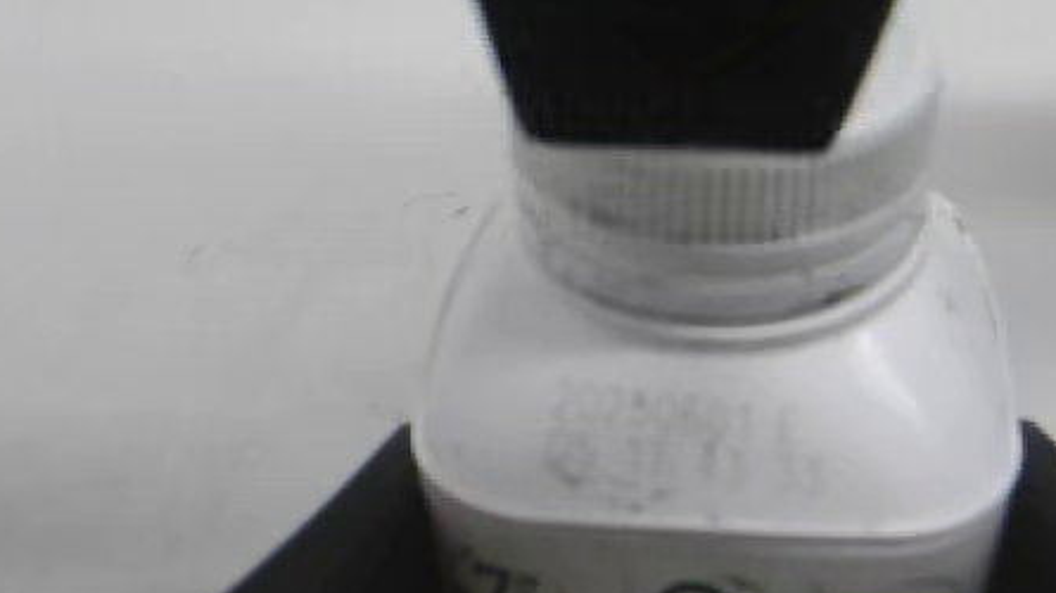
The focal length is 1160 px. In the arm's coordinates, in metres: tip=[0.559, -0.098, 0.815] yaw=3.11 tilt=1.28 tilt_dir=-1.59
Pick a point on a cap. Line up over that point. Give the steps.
Cap: at (722, 219)
Where the gripper would land: (715, 512)
Error right in the image ≈ 0.001 m
Error up in the image ≈ -0.002 m
Image right, in the arm's axes = (cos(yaw), sin(yaw)) = (cos(3.11), sin(3.11)) = (-1.000, 0.032)
Image up, in the arm's axes = (-sin(yaw), cos(yaw)) = (-0.032, -1.000)
Move = error right · image right + error up · image up = 0.001 · (-1.000, 0.032) + (-0.002) · (-0.032, -1.000) = (-0.001, 0.002) m
Target = tip + move = (0.559, -0.098) + (-0.001, 0.002) = (0.558, -0.096) m
Length of the move = √((-0.001)² + 0.002²) = 0.002 m
Already lined up (within 0.02 m)? 0.002 < 0.02, so yes
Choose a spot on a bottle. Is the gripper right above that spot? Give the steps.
Bottle: at (713, 515)
Where the gripper would land: (715, 512)
Error right in the image ≈ -0.001 m
Error up in the image ≈ -0.015 m
Image right, in the arm's axes = (cos(yaw), sin(yaw)) = (cos(3.11), sin(3.11)) = (-1.000, 0.032)
Image up, in the arm's axes = (-sin(yaw), cos(yaw)) = (-0.032, -1.000)
Move = error right · image right + error up · image up = -0.001 · (-1.000, 0.032) + (-0.015) · (-0.032, -1.000) = (0.001, 0.015) m
Target = tip + move = (0.559, -0.098) + (0.001, 0.015) = (0.560, -0.083) m
Length of the move = √(0.001² + 0.015²) = 0.015 m
Lined up (within 0.02 m)? 0.015 < 0.02, so yes
